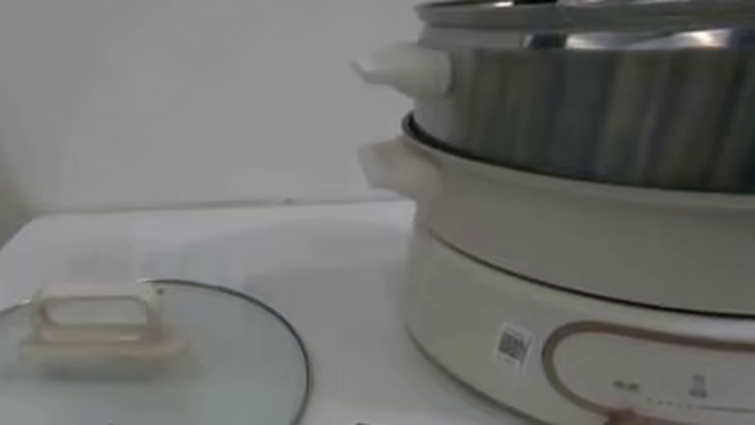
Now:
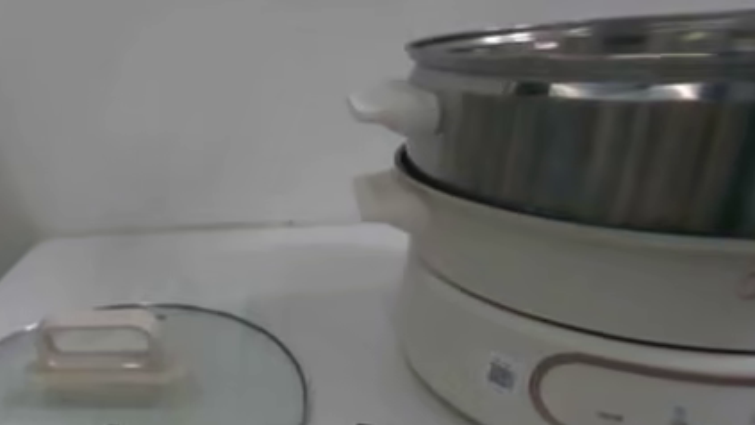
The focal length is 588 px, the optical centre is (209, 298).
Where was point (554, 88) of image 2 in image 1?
[571, 40]
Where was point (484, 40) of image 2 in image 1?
[495, 4]
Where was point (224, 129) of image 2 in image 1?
[222, 104]
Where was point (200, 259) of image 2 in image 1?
[198, 236]
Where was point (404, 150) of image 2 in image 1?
[412, 117]
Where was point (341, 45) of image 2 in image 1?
[343, 17]
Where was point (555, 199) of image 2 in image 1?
[574, 158]
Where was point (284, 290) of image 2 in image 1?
[284, 266]
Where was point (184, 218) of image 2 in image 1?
[182, 196]
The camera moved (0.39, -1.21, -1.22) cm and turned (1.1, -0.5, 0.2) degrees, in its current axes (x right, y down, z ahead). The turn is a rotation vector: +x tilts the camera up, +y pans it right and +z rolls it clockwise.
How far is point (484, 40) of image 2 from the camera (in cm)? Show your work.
Same point in image 1: (495, 4)
Lens distortion: small
Corrected for the turn = (495, 4) rotated by (-1.1, 0.5, -0.2) degrees = (498, 16)
Shift in y = 16 - 40 = -24 px
Pixels from centre = 16 - 298 = -282 px
Depth = (focal length × move down - pixels from centre × move ahead) / shift = (588 × (-1.21) - (-282) × (-1.22)) / (-24) = (-711.48 - 344.04) / (-24) = -1055.52 / (-24) = 44.0 cm
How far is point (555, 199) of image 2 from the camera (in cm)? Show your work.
Same point in image 1: (574, 158)
Lens distortion: small
Corrected for the turn = (574, 158) rotated by (-1.1, 0.5, -0.2) degrees = (579, 168)
Shift in y = 168 - 199 = -31 px
Pixels from centre = 168 - 298 = -130 px
Depth = (focal length × move down - pixels from centre × move ahead) / shift = (588 × (-1.21) - (-130) × (-1.22)) / (-31) = (-711.48 - 158.6) / (-31) = -870.08 / (-31) = 28.1 cm
